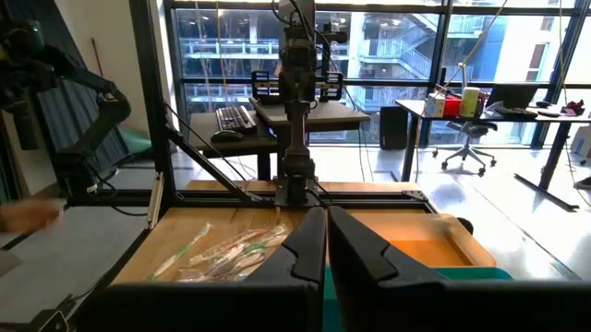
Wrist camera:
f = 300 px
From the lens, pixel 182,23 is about 10.8 ft away.
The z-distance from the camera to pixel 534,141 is 12.0 ft.
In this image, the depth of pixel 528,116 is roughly 7.3 ft.
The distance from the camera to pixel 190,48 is 11.1 ft.
